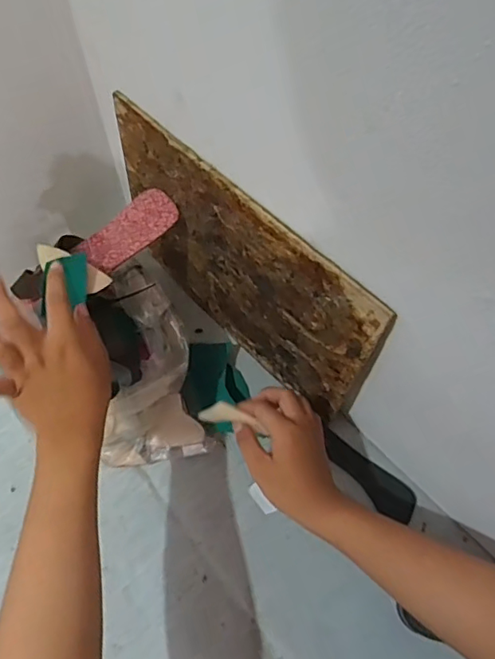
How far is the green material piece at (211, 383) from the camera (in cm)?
62.9
